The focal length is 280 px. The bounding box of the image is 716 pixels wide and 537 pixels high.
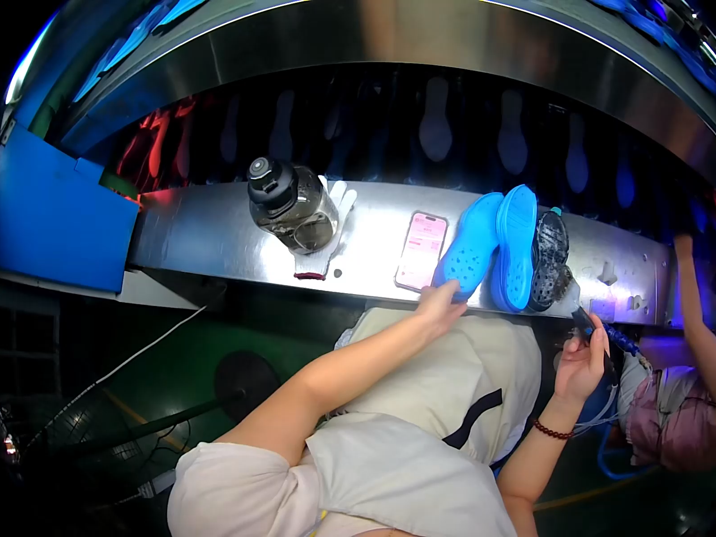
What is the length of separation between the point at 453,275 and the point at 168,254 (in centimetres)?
69.6

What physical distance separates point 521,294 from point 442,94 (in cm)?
50.4

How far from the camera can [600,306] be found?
42.7 centimetres

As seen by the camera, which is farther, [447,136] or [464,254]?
[447,136]

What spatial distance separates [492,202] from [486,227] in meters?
0.06

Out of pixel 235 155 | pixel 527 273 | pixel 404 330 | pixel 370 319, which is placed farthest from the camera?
pixel 235 155

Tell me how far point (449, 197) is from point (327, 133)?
13.08 inches

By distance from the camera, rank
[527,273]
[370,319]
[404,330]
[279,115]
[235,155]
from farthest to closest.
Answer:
[235,155] → [279,115] → [370,319] → [527,273] → [404,330]

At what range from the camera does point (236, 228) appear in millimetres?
602

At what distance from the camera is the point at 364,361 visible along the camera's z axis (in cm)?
32.8

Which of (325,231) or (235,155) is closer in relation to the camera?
(325,231)

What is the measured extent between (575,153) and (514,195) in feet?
1.04

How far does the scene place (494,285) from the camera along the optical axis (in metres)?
0.44

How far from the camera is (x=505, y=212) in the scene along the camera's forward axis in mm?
441

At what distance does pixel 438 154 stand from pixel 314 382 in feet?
1.77

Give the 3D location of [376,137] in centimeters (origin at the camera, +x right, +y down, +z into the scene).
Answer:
(4.0, -32.3, 62.7)

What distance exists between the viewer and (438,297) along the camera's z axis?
1.228 feet

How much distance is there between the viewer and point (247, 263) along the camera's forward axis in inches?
22.60

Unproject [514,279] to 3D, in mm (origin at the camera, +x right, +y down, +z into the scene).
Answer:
(282, 18, 441)

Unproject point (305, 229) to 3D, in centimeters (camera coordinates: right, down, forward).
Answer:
(-10.3, -7.7, 52.7)

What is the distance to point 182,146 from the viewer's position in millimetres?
703

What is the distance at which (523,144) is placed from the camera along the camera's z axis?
1.733 feet

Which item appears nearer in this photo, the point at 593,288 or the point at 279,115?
the point at 593,288
